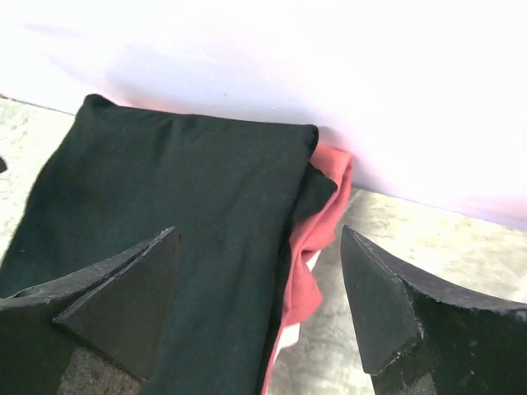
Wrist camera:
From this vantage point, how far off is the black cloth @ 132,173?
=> About 26.9 cm.
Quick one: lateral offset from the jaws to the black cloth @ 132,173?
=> Left by 11.0 cm.
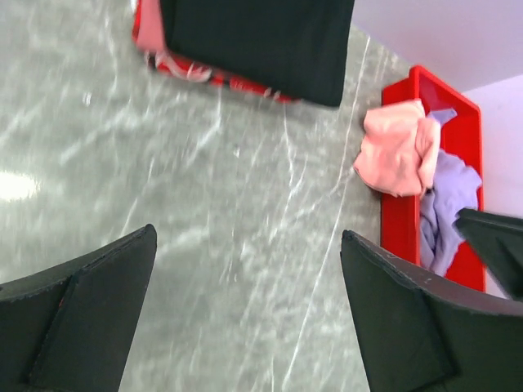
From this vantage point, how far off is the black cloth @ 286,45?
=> About 35.5 cm.
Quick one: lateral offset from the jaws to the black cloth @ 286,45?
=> Right by 3.1 cm.
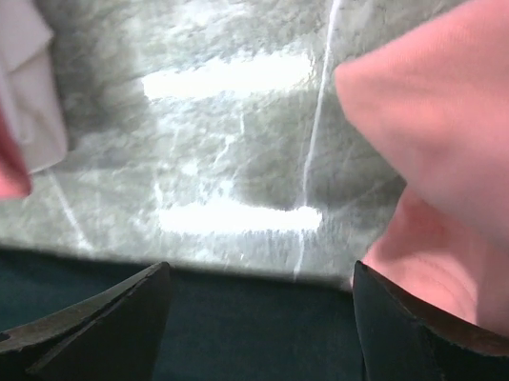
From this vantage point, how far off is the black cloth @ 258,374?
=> About 22.1 cm.
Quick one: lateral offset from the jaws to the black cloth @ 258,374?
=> Left by 0.3 cm.
